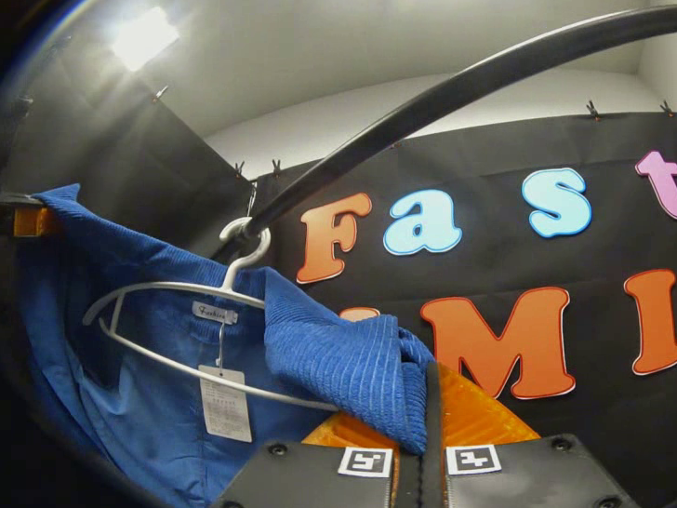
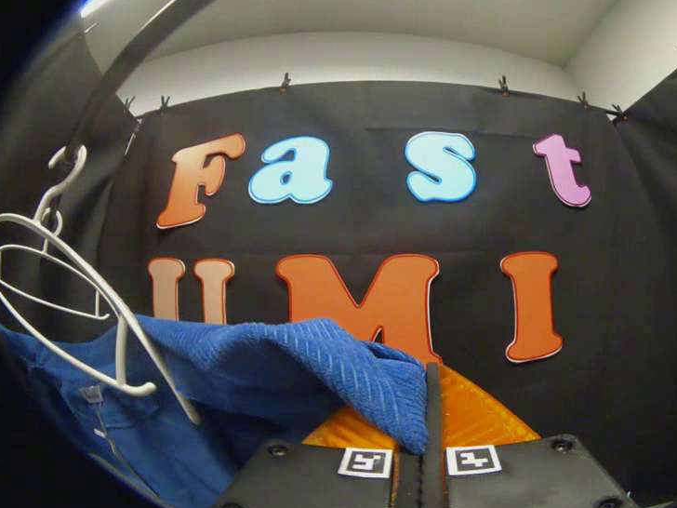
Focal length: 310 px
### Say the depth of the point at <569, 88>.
About 132 centimetres.

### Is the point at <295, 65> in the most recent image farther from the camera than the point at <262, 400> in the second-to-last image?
Yes.

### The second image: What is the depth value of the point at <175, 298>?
About 68 centimetres.

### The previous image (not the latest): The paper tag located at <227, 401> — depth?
About 20 centimetres.

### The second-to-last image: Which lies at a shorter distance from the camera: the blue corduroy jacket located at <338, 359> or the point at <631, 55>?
The blue corduroy jacket located at <338, 359>.

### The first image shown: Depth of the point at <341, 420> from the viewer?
About 10 centimetres.

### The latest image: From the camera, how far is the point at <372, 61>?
About 140 centimetres.

